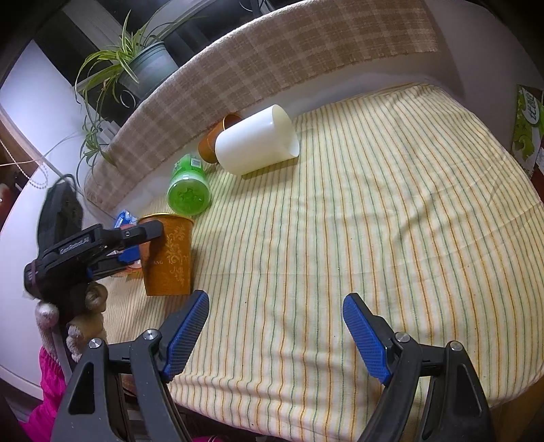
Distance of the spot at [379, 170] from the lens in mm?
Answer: 185 millimeters
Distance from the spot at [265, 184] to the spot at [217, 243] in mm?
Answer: 96 millimeters
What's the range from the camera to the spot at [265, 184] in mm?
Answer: 265 millimeters
